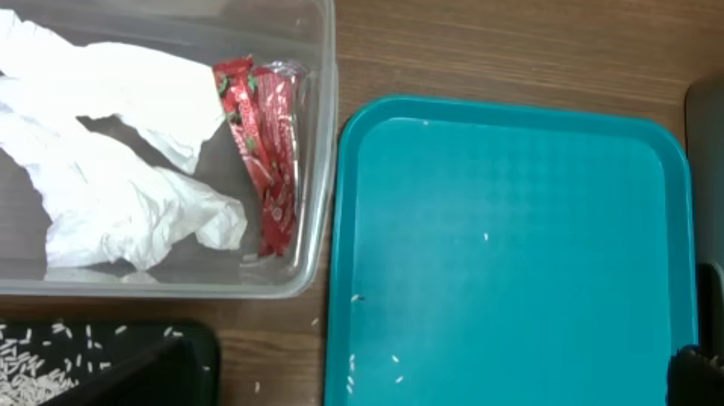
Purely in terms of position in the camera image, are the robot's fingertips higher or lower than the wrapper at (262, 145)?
lower

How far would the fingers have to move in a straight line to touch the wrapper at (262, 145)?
about 0.277 m

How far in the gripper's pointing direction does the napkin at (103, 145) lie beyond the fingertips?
about 0.220 m

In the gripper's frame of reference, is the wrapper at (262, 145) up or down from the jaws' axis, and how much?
down by 0.048 m

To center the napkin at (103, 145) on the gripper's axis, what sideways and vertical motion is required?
left by 0.212 m / down by 0.038 m

